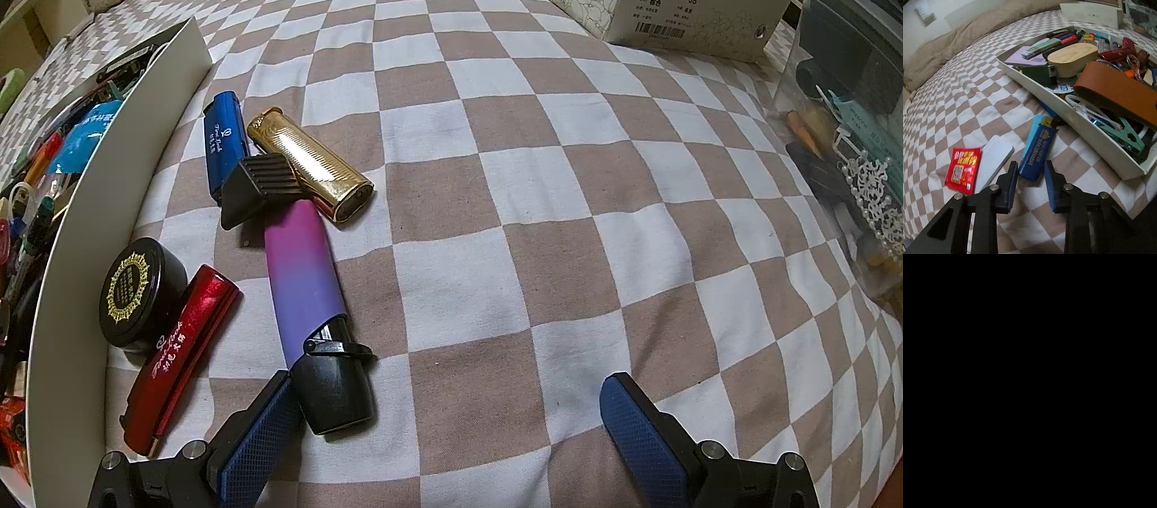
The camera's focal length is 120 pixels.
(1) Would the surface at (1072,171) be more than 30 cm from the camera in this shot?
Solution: no
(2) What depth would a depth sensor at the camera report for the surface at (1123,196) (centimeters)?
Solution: 7.9
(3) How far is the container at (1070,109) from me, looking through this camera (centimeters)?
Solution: 10.7
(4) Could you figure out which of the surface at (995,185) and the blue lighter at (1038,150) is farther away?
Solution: blue lighter at (1038,150)
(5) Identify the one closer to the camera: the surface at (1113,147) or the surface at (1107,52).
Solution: surface at (1113,147)
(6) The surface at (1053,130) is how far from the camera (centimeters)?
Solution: 13.4
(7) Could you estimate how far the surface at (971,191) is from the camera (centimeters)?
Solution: 11.7
